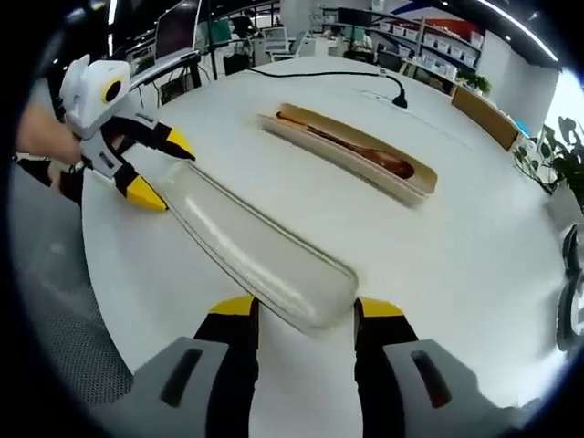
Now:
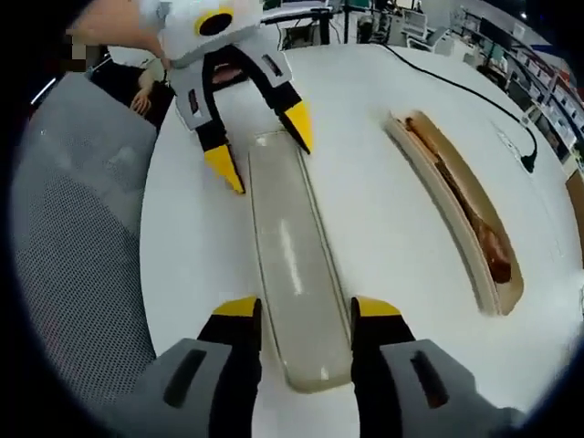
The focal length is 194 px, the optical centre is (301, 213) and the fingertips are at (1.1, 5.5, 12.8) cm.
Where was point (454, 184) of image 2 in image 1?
[329, 136]
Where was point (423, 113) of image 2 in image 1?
[287, 103]
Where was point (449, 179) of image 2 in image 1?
[323, 134]
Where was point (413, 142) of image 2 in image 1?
[286, 125]
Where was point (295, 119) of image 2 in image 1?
[175, 139]
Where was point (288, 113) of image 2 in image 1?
[169, 139]
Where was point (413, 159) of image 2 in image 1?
[292, 137]
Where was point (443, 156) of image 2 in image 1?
[313, 123]
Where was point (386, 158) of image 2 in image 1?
[270, 146]
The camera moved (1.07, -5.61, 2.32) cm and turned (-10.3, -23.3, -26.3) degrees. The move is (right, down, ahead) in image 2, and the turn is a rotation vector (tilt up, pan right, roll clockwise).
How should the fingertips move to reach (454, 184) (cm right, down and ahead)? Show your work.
In image 1: (329, 136)
Lens distortion: noticeable, but triangulation still works here
Without the rotation = (329, 136) rotated by (10.3, 23.3, 26.3) degrees = (480, 120)
Disparity in y = 120 - 184 = -64 px
Pixels from centre = 120 - 213 = -93 px
Depth = (focal length * move down - pixels from centre * move ahead) / disparity = (194 * (-5.61) - (-93) * 2.32) / (-64) = (-1088.34 - (-215.76)) / (-64) = -872.58 / (-64) = 13.6 cm
Right of the camera: about 14.1 cm
Down from the camera: about -2.6 cm
From the fingertips = (right, down, depth) - fingertips = (14.1, -2.6, 13.6) - (1.1, 5.5, 12.8) = (13.0, -8.1, 0.8) cm
Between the fingers? no
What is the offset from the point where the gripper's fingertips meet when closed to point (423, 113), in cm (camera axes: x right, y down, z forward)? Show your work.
In image 1: (287, 103)
Lens distortion: too large to triangulate
Estimated depth: about 17.0 cm
Right of the camera: about 14.2 cm
Down from the camera: about -11.6 cm
From the fingertips = (right, down, depth) - fingertips = (14.2, -11.6, 17.0) - (1.1, 5.5, 12.8) = (13.1, -17.1, 4.2) cm
Between the fingers? no
